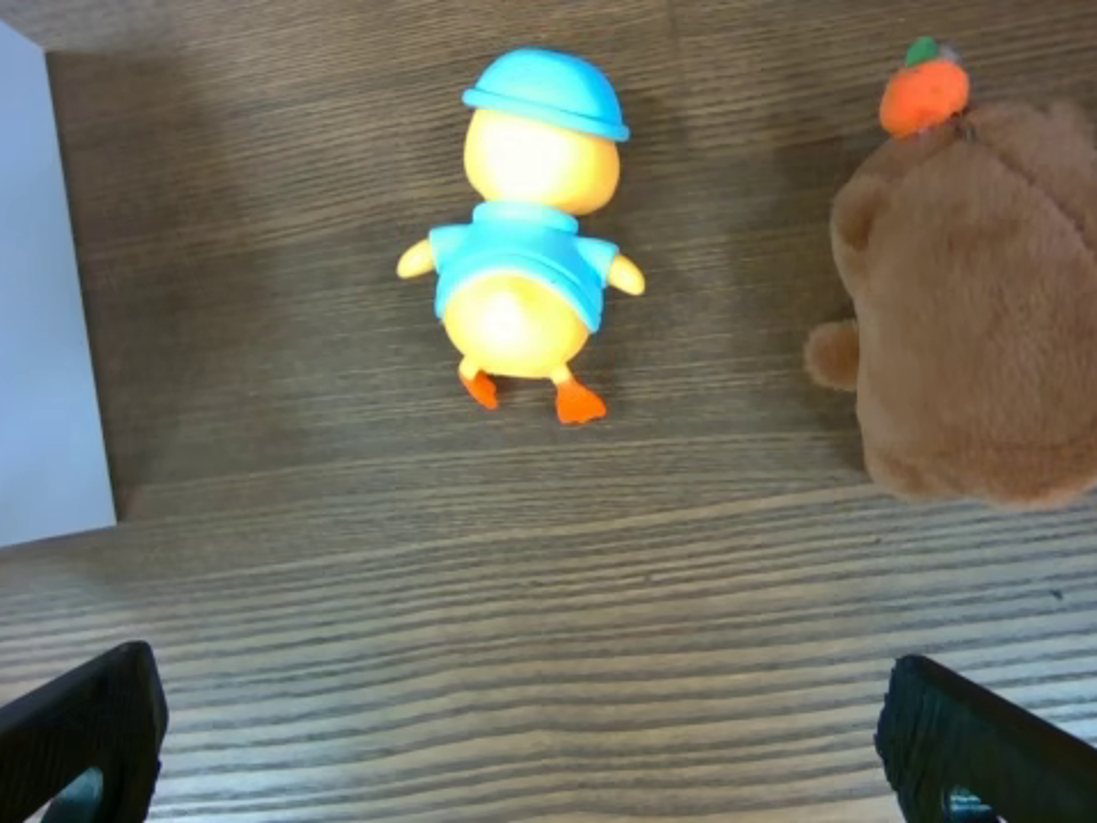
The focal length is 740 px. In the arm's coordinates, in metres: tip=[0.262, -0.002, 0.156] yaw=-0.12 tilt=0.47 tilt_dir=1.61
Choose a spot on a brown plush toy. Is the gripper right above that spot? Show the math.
Brown plush toy: pixel (1031, 355)
Spot straight below the gripper: (575, 522)
Gap right in the image ~ 0.110 m
Gap up in the image ~ 0.051 m
Image right, in the arm's axes = (cos(yaw), sin(yaw)) = (cos(-0.12), sin(-0.12)) = (0.993, -0.120)
Image up, in the arm's axes = (-sin(yaw), cos(yaw)) = (0.120, 0.993)
Move = gap right * image right + gap up * image up = 0.110 * (0.993, -0.120) + 0.051 * (0.120, 0.993) = (0.115, 0.037) m
Goal = tip + move = (0.262, -0.002) + (0.115, 0.037) = (0.377, 0.035) m
Length of the move = sqrt(0.115**2 + 0.037**2) = 0.121 m
Lined up (within 0.02 m)? 0.121 >= 0.02, so no
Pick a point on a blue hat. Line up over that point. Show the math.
Blue hat: pixel (538, 83)
Spot straight below the gripper: (575, 522)
Gap right in the image ~ -0.010 m
Gap up in the image ~ 0.138 m
Image right, in the arm's axes = (cos(yaw), sin(yaw)) = (cos(-0.12), sin(-0.12)) = (0.993, -0.120)
Image up, in the arm's axes = (-sin(yaw), cos(yaw)) = (0.120, 0.993)
Move = gap right * image right + gap up * image up = -0.010 * (0.993, -0.120) + 0.138 * (0.120, 0.993) = (0.007, 0.138) m
Goal = tip + move = (0.262, -0.002) + (0.007, 0.138) = (0.269, 0.136) m
Length of the move = sqrt(0.007**2 + 0.138**2) = 0.138 m
Lined up already (within 0.02 m)? 0.138 >= 0.02, so no
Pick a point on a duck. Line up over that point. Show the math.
Duck: pixel (529, 273)
Spot straight below the gripper: (575, 522)
Gap right in the image ~ -0.012 m
Gap up in the image ~ 0.079 m
Image right, in the arm's axes = (cos(yaw), sin(yaw)) = (cos(-0.12), sin(-0.12)) = (0.993, -0.120)
Image up, in the arm's axes = (-sin(yaw), cos(yaw)) = (0.120, 0.993)
Move = gap right * image right + gap up * image up = -0.012 * (0.993, -0.120) + 0.079 * (0.120, 0.993) = (-0.002, 0.080) m
Goal = tip + move = (0.262, -0.002) + (-0.002, 0.080) = (0.260, 0.078) m
Length of the move = sqrt((-0.002)**2 + 0.080**2) = 0.080 m
Lined up already (within 0.02 m)? 0.080 >= 0.02, so no
